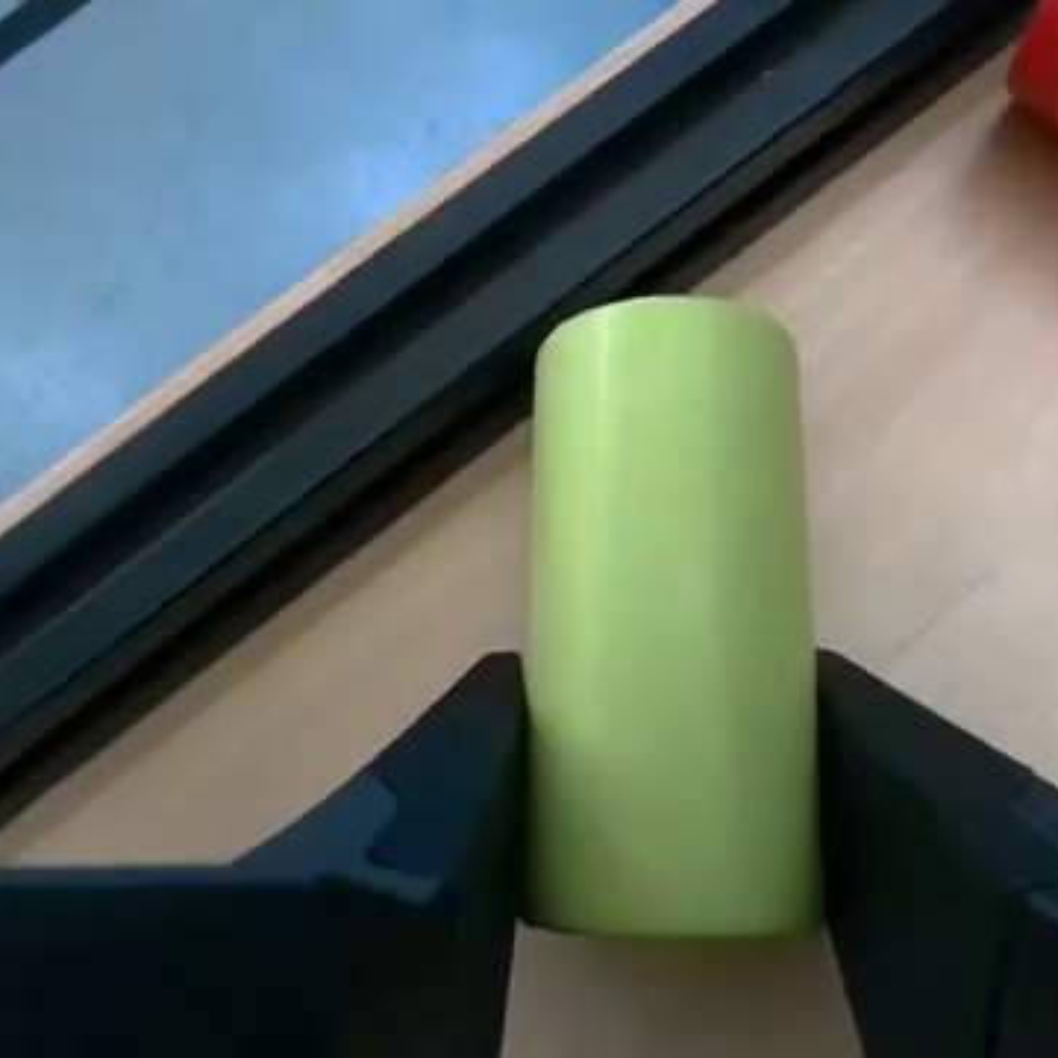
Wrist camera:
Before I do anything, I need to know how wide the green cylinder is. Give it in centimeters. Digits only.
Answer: 3
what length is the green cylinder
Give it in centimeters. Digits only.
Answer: 6
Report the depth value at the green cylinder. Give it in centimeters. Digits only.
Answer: 8
